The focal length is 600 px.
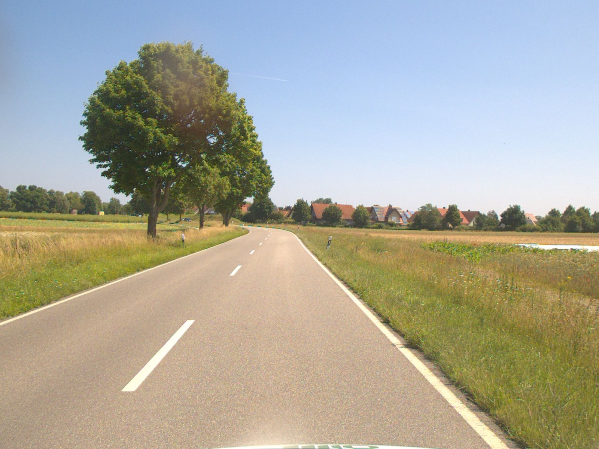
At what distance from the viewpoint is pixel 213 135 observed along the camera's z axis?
36.7 metres

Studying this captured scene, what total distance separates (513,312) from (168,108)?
1048 inches

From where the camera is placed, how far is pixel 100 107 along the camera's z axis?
1354 inches

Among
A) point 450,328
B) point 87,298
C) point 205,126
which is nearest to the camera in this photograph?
point 450,328

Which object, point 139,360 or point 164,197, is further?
point 164,197

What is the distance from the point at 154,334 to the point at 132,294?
15.8ft

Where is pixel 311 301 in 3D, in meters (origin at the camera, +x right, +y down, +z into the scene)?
(0.23, 1.45, 11.89)

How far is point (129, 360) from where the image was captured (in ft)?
22.1

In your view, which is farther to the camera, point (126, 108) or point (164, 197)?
point (164, 197)

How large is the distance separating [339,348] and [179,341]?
6.76 ft

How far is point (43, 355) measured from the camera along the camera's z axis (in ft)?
23.0

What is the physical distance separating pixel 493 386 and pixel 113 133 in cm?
2947

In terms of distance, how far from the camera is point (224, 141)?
38118 millimetres

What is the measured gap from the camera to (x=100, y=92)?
33919 millimetres

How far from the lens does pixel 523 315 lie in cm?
917

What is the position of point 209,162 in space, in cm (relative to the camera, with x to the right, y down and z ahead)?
(-536, -351, 3583)

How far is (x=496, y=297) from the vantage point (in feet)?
33.6

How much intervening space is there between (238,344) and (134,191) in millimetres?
27668

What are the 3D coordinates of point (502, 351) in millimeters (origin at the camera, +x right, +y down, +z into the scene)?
(2214, 1324, 6611)

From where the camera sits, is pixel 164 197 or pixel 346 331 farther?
pixel 164 197

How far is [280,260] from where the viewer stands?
24.6 metres

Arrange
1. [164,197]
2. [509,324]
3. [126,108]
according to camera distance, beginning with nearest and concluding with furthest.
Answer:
[509,324] → [126,108] → [164,197]

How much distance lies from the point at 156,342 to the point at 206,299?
431 centimetres
